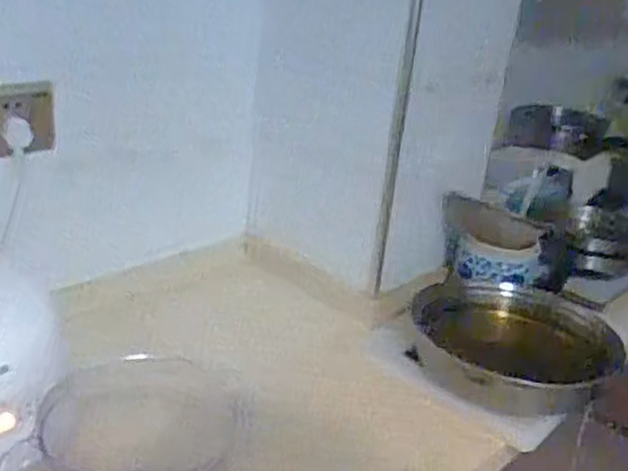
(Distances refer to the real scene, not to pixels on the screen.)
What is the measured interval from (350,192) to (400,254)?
191 millimetres

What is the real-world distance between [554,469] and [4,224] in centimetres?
77.2

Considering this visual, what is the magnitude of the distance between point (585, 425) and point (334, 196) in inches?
17.44

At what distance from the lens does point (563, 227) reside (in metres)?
1.175

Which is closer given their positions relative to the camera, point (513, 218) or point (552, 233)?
point (513, 218)

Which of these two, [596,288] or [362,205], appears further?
[596,288]

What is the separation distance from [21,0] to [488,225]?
0.698 meters

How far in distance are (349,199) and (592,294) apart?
456 mm

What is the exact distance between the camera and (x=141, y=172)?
1040mm

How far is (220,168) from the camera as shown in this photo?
1.038 metres

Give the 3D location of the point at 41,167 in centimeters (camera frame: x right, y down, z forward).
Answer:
(-36.6, -9.2, 96.6)

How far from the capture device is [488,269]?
1.083 meters

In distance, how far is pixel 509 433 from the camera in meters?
0.882

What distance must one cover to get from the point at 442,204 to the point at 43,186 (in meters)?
0.561

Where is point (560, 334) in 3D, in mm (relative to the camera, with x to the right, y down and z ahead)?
(371, 149, 1108)

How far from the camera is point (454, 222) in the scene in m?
1.073

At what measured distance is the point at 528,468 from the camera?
873 millimetres

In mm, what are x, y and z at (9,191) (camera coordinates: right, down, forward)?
(-410, -59, 967)

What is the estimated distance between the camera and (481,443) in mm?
873

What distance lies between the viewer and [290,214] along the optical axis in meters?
1.093
